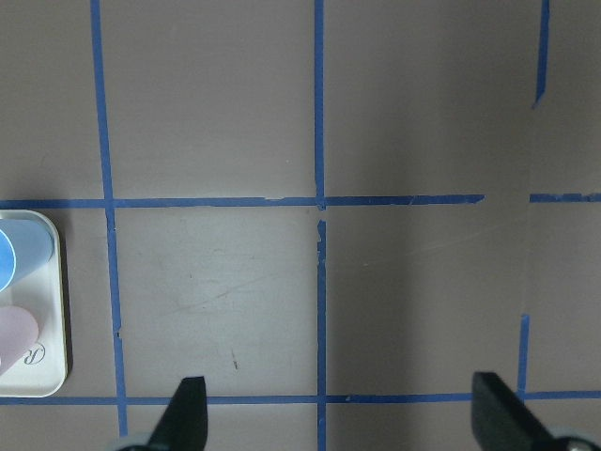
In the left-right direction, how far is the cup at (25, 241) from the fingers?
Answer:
29.9 centimetres left
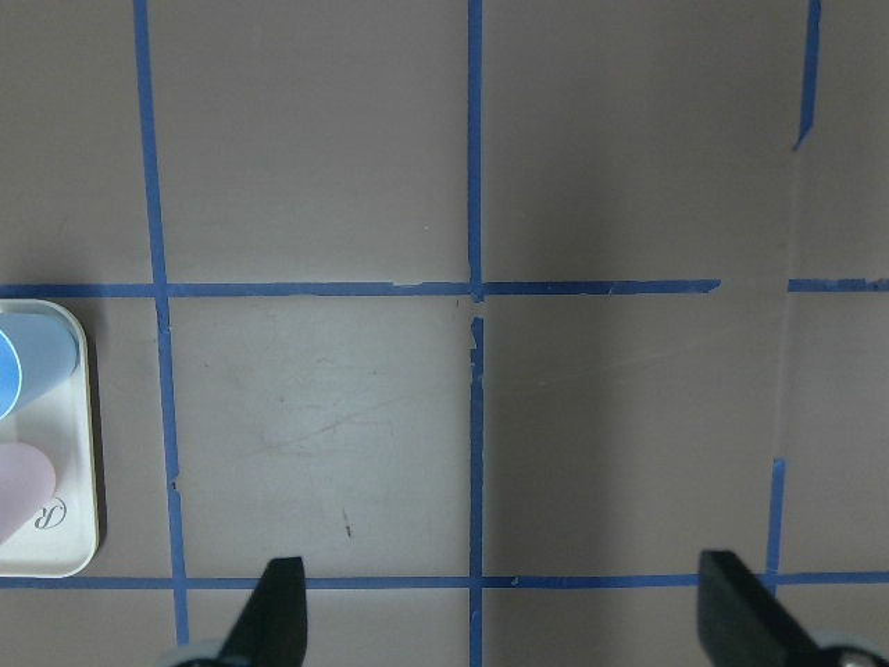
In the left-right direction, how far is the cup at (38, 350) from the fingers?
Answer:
29.8 centimetres left
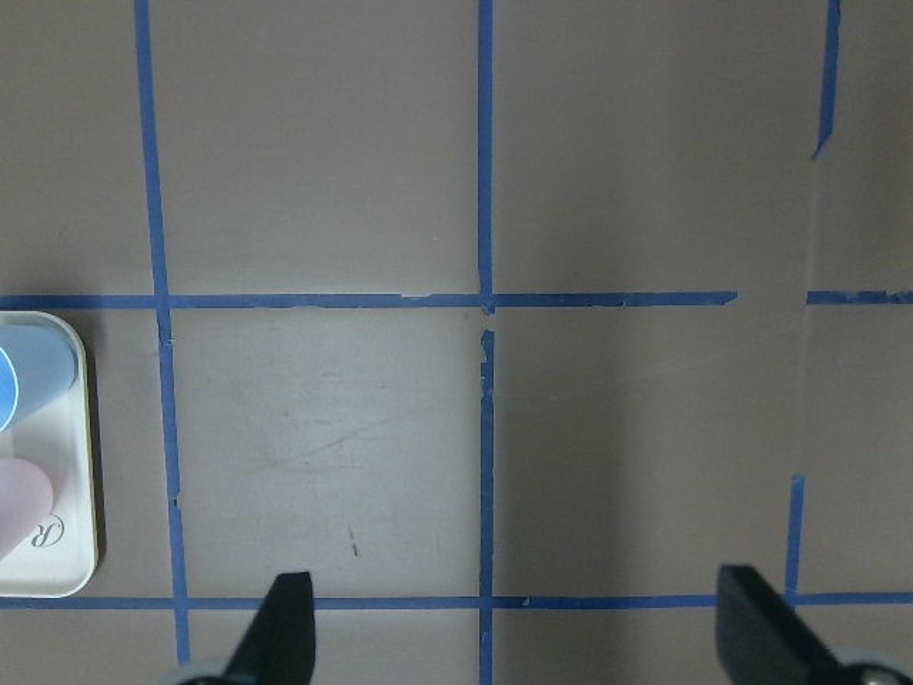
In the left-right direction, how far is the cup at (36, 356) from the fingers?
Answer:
30.1 centimetres left
